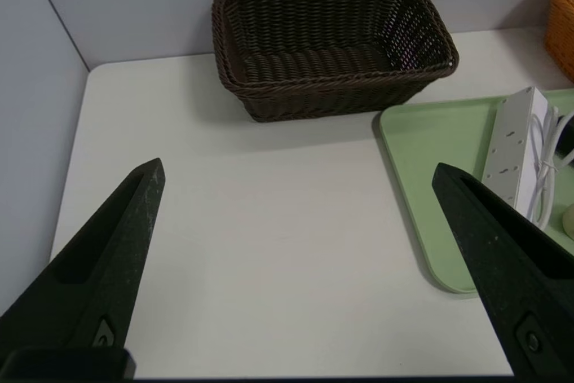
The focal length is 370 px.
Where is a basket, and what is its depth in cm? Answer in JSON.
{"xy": [334, 46], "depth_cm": 58.2}
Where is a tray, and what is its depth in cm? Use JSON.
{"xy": [437, 133], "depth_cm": 50.0}
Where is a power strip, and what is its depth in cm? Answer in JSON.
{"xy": [517, 135], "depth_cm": 44.0}
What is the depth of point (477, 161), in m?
0.476
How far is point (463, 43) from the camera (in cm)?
60.7
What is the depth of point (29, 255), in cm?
39.8
